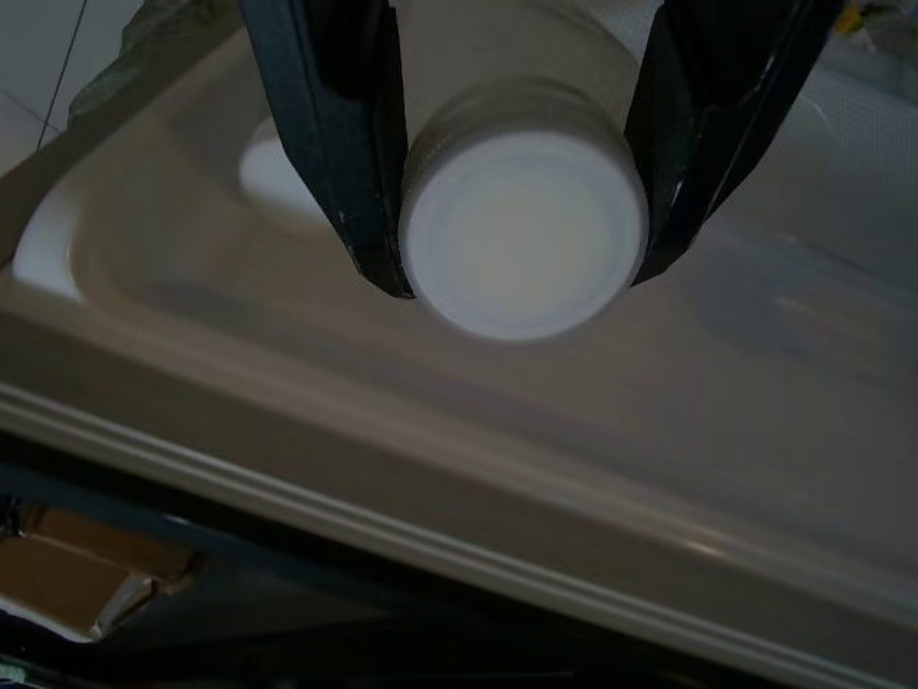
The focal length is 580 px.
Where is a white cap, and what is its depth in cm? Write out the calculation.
Location: (519, 230)
Edge pixels: (524, 81), (524, 340)
Size in the image = 340 − 81 = 259 px
Physical size ≈ 3.7 cm
Distance from the camera = focal length × physical size ÷ size in the image = 580 × 3.7 ÷ 259 = 8.3 cm
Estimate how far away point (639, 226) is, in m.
0.078
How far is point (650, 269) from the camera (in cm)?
9.0
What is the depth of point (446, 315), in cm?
8.8
